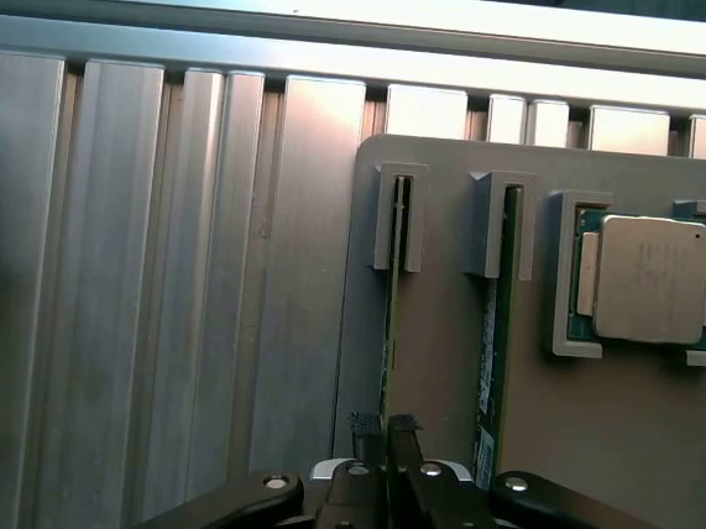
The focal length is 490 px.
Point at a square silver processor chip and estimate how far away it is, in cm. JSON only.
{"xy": [653, 257], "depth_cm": 16.6}
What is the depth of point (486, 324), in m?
0.18
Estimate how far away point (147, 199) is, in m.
0.19
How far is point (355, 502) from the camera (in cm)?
8.4
